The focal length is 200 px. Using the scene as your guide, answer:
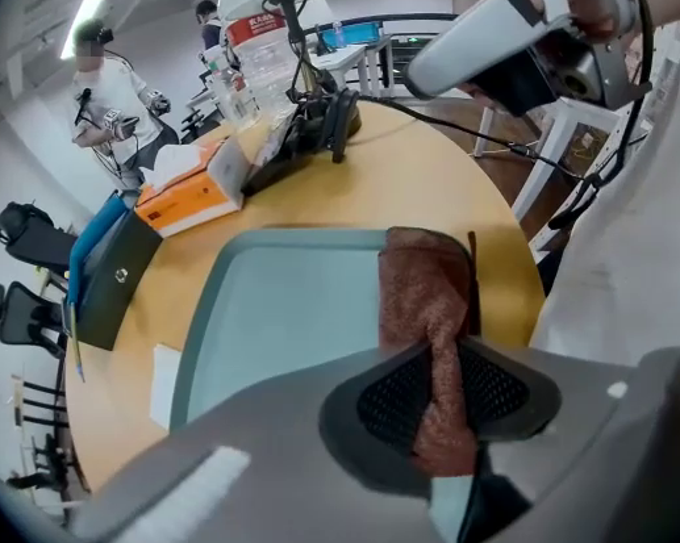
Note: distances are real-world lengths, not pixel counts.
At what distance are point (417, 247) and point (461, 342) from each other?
0.069 m

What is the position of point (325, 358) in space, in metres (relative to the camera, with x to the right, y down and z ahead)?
(-0.012, 0.065, 0.147)

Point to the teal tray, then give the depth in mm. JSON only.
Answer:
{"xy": [275, 330], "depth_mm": 167}

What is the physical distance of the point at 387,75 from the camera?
1.519 meters

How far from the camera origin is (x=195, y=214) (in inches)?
9.21

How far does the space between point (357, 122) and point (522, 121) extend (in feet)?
7.280

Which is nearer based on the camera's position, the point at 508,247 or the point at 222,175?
the point at 508,247

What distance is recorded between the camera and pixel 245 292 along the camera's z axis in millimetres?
191

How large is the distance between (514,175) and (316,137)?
148.8 cm

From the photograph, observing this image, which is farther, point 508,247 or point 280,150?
point 280,150

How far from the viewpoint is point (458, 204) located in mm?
170

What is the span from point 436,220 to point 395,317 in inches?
4.10

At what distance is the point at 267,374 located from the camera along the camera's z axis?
0.154 meters

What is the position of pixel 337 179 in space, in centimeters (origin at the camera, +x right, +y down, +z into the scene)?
(-0.5, -11.2, 22.7)

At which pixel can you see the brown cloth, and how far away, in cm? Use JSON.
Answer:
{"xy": [426, 285], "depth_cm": 12.3}

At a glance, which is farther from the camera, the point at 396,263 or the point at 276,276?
the point at 276,276

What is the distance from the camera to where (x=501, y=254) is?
0.455 ft

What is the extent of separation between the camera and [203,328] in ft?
0.601

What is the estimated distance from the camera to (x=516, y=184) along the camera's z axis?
90.6 cm
